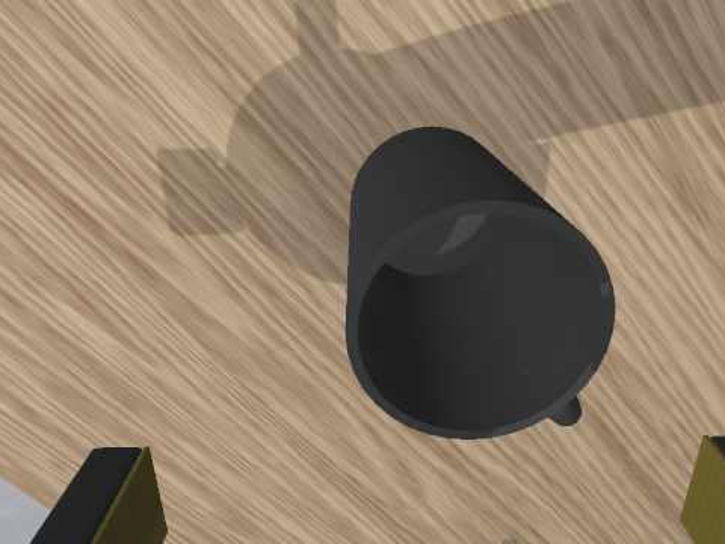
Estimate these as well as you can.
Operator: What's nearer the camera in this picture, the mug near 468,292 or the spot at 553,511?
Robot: The mug near 468,292
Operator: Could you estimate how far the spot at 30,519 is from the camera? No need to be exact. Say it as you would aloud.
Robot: One hundred fifty-five centimetres
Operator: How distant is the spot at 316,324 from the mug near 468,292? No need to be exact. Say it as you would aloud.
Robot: Eight centimetres
